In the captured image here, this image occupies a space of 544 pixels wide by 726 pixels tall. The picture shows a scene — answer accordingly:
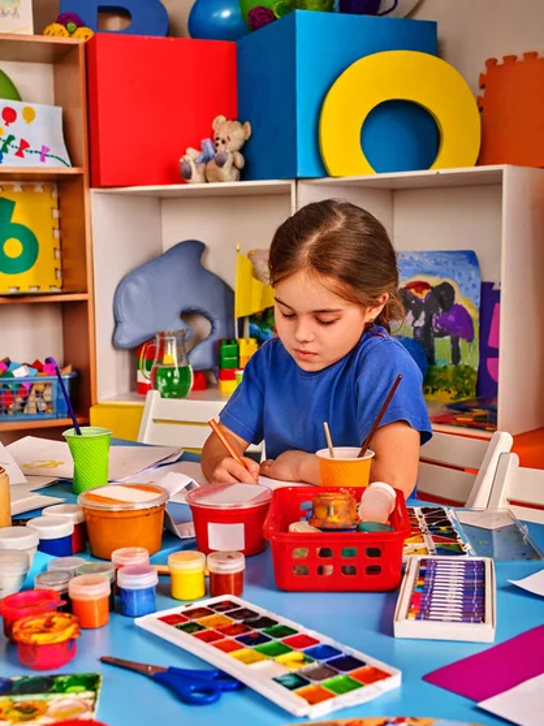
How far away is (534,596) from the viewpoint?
3.46ft

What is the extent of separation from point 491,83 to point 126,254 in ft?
4.02

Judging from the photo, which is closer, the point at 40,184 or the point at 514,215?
the point at 514,215

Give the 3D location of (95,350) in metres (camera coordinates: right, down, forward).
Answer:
(-0.55, -0.04, 2.93)

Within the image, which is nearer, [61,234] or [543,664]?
[543,664]

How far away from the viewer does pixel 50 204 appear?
10.1 feet

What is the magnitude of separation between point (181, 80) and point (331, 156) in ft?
2.00

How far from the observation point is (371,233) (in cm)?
161

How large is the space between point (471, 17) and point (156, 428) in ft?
4.83

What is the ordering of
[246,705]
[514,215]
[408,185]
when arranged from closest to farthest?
1. [246,705]
2. [514,215]
3. [408,185]

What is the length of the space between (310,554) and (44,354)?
2.29m

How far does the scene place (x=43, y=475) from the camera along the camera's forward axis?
5.40ft

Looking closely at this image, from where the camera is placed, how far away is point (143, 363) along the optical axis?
297 cm

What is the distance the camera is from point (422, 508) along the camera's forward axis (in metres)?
1.39

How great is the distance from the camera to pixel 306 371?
1715 mm

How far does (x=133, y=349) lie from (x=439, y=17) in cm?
138

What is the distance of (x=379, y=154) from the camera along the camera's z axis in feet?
8.76

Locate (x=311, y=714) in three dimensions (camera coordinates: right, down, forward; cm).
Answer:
(3, 29, 77)

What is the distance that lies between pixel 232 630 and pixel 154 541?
0.29 m

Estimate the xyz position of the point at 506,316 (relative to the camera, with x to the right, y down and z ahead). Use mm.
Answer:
(563, -111, 2267)

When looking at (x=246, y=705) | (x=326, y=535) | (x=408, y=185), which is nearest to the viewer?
(x=246, y=705)

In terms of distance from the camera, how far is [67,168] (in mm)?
2868
